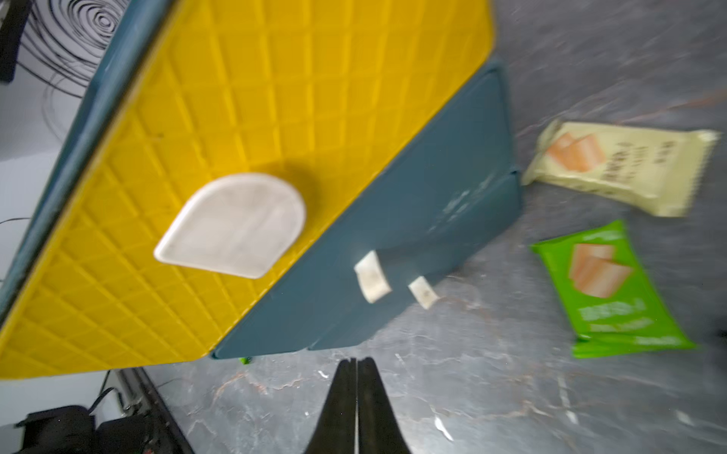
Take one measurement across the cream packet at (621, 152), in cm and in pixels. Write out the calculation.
Real size ≈ 4.7 cm
Edge pixels: (618, 200), (623, 126)
Size in pixels = sqrt((623 - 618)^2 + (200 - 126)^2) = 74 px
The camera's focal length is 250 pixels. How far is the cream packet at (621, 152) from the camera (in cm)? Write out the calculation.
Depth = focal length * real size / size in pixels = 250 * 4.7 / 74 = 15.9 cm
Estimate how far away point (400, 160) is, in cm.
10.0
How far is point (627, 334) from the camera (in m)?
0.146
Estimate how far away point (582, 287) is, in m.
0.162
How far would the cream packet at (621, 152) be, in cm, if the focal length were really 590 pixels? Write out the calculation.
Depth = focal length * real size / size in pixels = 590 * 4.7 / 74 = 37.5 cm
